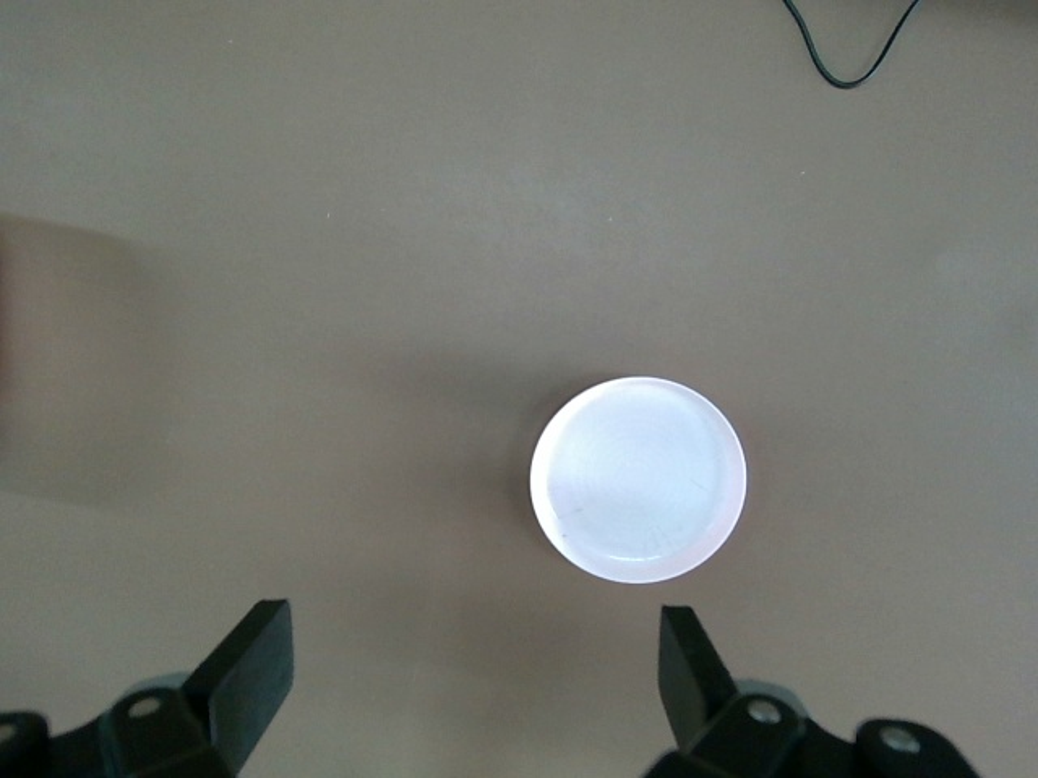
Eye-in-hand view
Could you tell me whether the white plate would fit into a gap 9 centimetres wide?
nope
